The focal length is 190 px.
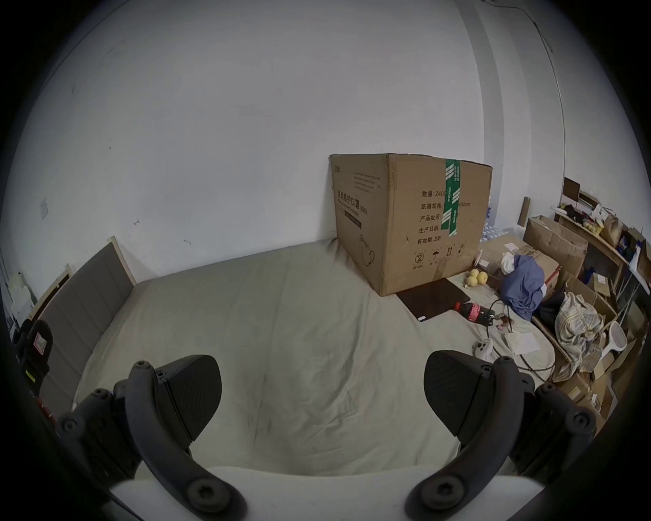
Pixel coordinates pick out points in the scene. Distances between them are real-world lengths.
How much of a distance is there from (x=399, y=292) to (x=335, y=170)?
0.70 m

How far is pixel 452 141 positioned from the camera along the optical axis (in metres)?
1.07

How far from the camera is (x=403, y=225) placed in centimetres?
57.2

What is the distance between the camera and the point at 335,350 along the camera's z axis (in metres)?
0.53

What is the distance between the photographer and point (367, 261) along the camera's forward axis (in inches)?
30.99

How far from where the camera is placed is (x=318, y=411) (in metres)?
0.37

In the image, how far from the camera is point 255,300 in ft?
2.44

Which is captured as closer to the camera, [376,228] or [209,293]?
[376,228]

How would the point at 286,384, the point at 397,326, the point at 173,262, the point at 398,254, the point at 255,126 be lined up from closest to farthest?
the point at 286,384, the point at 397,326, the point at 398,254, the point at 255,126, the point at 173,262

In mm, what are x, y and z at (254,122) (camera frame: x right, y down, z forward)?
(-367, -720, 787)

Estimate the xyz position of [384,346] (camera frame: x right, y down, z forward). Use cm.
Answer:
(17.4, 25.1, 51.8)

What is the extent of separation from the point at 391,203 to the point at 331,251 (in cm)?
56.2

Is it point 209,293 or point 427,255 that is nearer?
point 427,255

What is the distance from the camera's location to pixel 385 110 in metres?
0.89

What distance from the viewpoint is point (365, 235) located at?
753 millimetres

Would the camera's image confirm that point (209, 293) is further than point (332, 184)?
No

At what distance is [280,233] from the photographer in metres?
1.13

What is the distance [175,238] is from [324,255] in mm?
927

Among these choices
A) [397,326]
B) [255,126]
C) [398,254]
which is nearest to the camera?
[397,326]

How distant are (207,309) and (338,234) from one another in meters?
0.83

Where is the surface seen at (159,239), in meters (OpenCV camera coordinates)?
(-1.048, -0.136, 0.916)

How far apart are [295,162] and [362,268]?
26.31 inches

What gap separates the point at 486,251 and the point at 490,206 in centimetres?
76.1
